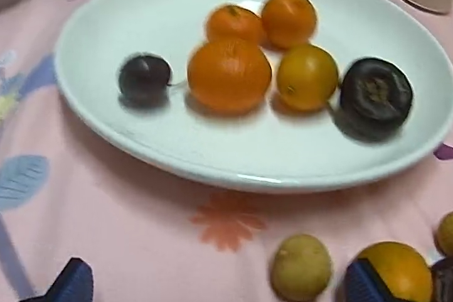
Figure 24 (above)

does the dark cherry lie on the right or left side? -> Left.
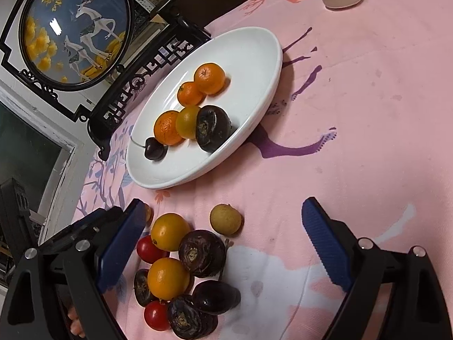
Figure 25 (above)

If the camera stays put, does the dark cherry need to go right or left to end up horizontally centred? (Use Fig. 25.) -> Right.
